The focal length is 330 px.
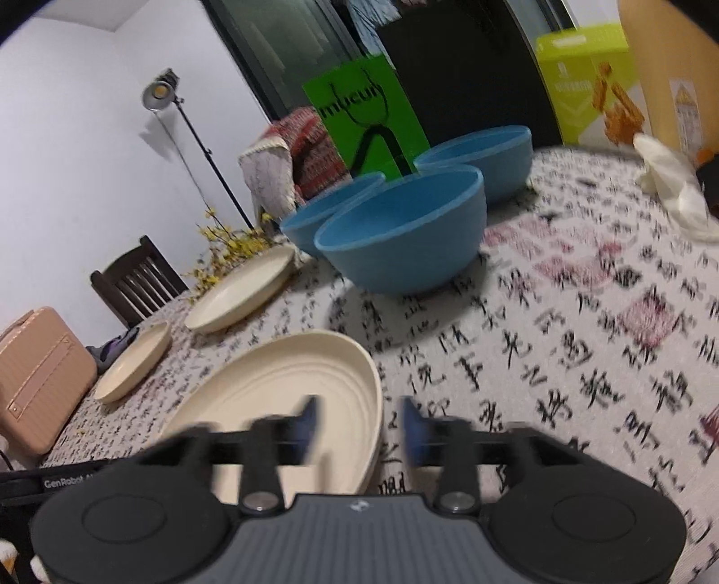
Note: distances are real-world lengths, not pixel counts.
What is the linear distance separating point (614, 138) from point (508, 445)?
20.26 inches

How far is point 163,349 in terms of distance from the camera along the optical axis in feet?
1.588

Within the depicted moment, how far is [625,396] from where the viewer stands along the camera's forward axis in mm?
125

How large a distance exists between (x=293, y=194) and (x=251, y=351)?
91.1cm

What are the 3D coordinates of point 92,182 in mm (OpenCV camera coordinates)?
(-1150, -610, 984)

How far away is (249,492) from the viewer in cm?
5.8

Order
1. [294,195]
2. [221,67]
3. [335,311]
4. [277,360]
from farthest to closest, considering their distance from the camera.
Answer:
[221,67]
[294,195]
[335,311]
[277,360]

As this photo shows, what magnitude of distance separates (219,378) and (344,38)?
2253 millimetres

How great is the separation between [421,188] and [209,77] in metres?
2.068

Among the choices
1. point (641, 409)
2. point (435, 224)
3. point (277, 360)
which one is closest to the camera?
point (641, 409)

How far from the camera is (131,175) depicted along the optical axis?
1.267 metres

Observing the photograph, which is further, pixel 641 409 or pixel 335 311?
pixel 335 311

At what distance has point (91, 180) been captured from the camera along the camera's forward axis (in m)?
0.980

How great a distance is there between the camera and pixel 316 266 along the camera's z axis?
1.527ft

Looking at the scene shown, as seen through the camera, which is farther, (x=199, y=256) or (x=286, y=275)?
(x=199, y=256)

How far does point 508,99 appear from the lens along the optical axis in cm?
45.1

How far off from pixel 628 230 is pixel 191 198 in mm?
2148

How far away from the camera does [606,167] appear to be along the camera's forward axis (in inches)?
12.53

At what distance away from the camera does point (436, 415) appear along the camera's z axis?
179 mm

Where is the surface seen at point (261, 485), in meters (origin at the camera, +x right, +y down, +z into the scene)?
(-0.020, 0.033, 0.060)

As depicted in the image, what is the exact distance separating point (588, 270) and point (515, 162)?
167mm

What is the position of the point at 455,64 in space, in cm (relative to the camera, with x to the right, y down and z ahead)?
(17.2, -47.1, 44.9)

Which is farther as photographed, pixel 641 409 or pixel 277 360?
pixel 277 360
